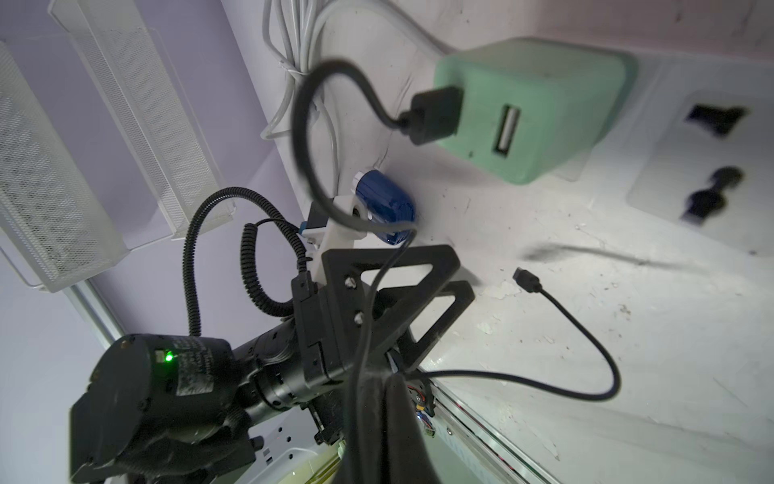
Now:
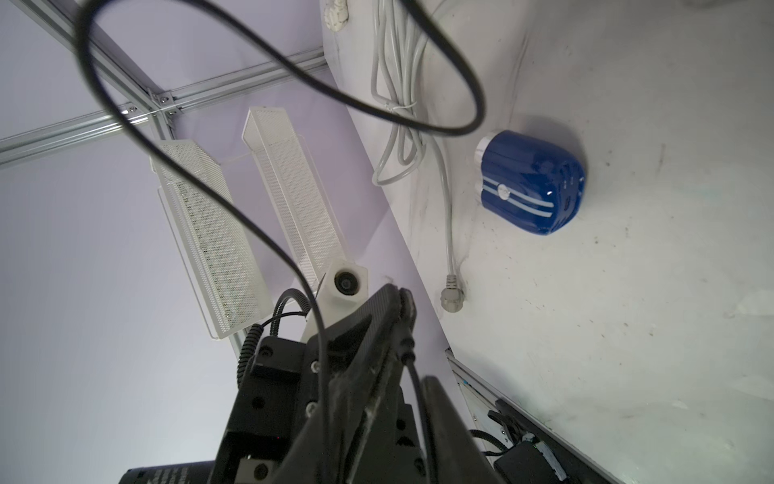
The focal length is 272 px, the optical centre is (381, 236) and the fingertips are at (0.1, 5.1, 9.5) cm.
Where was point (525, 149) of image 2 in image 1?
[386, 190]
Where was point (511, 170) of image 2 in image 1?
[375, 201]
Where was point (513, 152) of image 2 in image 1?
[378, 189]
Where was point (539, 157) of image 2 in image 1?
[394, 200]
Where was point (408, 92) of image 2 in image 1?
[306, 60]
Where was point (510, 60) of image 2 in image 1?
[396, 89]
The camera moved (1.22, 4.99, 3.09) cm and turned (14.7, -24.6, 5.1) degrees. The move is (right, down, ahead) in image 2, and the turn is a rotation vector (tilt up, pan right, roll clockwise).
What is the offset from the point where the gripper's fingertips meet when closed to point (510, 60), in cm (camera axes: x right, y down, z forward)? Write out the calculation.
In image 1: (396, 89)
Lens distortion: small
With the camera's turn undone = (396, 89) rotated by (-14.7, 24.6, -5.1) degrees = (505, 154)
Parallax in y = 154 − 60 = 94 px
Pixels from centre = 154 − 236 = -82 px
Depth = (focal length × move down − pixels from centre × move ahead) ÷ parallax = (272 × 4.99 − (-82) × 3.09) ÷ 94 = (1357.28 − (-253.38)) ÷ 94 = 1610.66 ÷ 94 = 17.1 cm
Right of the camera ≈ 8.1 cm
Down from the camera ≈ -10.4 cm
From the fingertips = (right, down, depth) − fingertips = (8.1, -10.4, 17.1) − (0.1, 5.1, 9.5) = (8.0, -15.5, 7.6) cm
Would closing now pinch that exact spot? no
